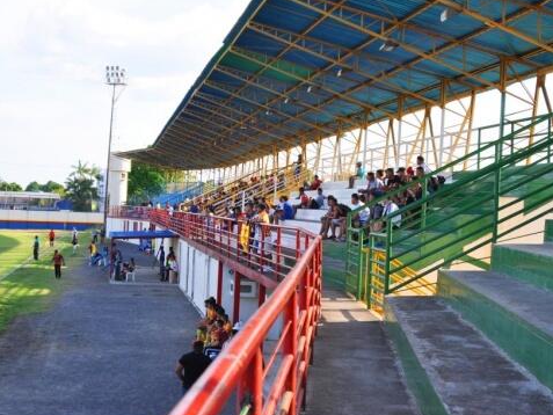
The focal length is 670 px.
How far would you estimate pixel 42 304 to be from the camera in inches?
922

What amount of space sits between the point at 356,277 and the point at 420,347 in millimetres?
5935

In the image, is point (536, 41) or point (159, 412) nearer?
point (159, 412)

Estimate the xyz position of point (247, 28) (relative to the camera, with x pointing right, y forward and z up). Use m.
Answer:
(-0.94, 21.78, 5.82)

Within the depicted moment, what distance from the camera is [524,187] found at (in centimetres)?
1194

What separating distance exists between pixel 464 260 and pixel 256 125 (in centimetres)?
3527

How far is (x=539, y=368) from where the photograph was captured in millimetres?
4223

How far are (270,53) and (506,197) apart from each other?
16.3 meters

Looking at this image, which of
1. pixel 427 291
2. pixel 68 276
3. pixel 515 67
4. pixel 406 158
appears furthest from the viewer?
pixel 68 276

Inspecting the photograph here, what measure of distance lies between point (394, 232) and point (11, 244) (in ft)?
168

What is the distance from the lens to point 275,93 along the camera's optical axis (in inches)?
1238

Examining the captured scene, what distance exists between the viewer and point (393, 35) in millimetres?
20910

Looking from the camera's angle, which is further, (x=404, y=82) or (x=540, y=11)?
(x=404, y=82)

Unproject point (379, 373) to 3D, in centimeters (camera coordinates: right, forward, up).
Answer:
(88, 569, -141)

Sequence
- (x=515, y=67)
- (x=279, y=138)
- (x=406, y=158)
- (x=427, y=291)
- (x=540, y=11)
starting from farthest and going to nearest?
1. (x=279, y=138)
2. (x=406, y=158)
3. (x=515, y=67)
4. (x=540, y=11)
5. (x=427, y=291)

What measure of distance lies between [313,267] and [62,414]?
678 centimetres

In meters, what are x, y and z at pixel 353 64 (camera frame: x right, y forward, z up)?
(2.83, 24.83, 5.30)

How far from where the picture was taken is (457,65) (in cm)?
2284

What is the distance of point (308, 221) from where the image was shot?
20.1 m

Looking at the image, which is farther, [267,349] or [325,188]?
[325,188]

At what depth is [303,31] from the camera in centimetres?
2176

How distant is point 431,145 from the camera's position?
26098mm

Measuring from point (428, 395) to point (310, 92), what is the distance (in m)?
27.1
